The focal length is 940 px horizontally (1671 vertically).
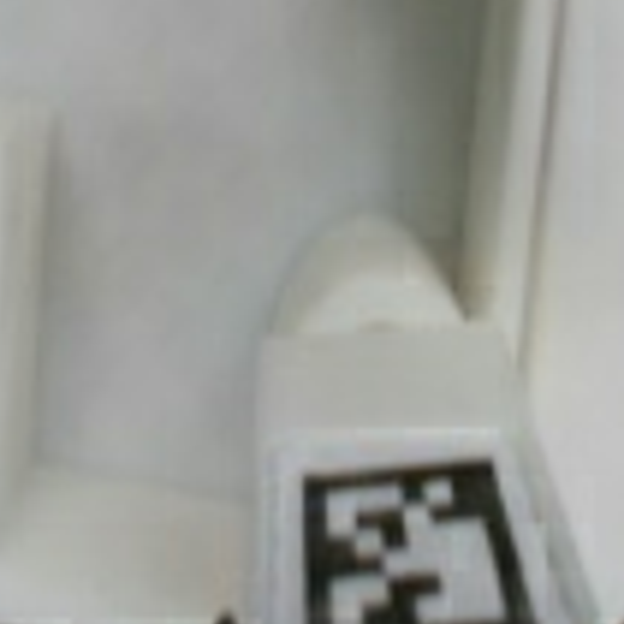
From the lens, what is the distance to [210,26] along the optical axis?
143 millimetres

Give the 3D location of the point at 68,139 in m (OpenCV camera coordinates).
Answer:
(-0.037, -0.015, 0.145)

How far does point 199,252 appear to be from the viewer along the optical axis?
0.148 meters

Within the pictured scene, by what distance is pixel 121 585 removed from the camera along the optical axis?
13.0 cm

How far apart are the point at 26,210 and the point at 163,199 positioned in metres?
0.021

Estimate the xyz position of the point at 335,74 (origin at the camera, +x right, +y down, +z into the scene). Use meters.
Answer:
(0.004, -0.021, 0.145)

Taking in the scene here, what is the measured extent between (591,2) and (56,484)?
8.8cm

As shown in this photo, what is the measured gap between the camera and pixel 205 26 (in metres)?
0.143

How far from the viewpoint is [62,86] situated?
14.4cm

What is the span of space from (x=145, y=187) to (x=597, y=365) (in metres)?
0.069

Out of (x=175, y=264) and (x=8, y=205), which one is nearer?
(x=8, y=205)

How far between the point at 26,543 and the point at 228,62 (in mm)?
49

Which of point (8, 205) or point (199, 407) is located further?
point (199, 407)

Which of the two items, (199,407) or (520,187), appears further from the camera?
(199,407)

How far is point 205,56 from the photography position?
0.144 meters

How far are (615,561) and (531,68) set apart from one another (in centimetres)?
4.1

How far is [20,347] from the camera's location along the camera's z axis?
138 millimetres

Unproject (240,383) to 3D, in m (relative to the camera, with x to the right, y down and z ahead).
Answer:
(-0.011, 0.006, 0.151)

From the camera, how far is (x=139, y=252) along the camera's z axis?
0.484ft

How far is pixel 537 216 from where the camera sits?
0.405 feet

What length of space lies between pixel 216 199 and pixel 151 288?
0.042ft
